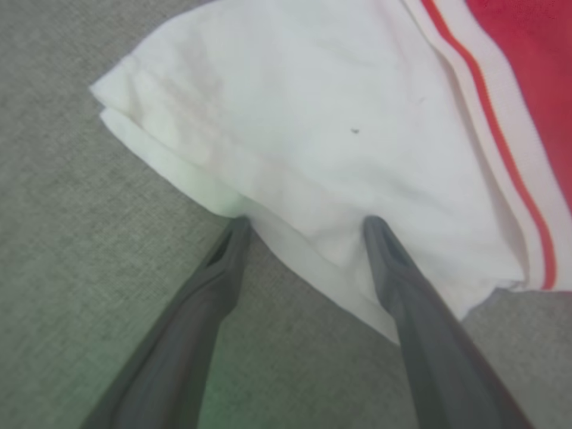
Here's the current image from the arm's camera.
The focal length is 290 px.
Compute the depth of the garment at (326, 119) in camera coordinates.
Roughly 9.8cm.
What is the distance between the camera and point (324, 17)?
Estimated at 10.0cm.
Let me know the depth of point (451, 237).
9.3cm, roughly.
